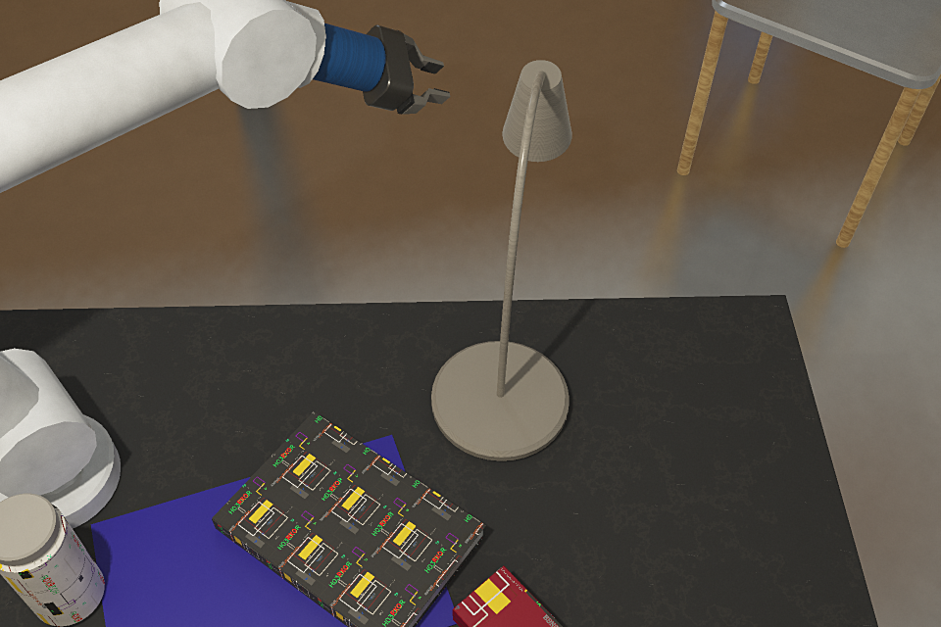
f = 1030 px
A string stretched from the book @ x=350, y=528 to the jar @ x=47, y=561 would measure 28.3 cm.
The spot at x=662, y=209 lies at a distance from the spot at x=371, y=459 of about 134.1 cm.
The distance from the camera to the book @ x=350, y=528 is 103.1 cm.
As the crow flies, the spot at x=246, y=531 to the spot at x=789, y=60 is 203.2 cm.
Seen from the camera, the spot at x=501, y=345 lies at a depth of 106.6 cm.
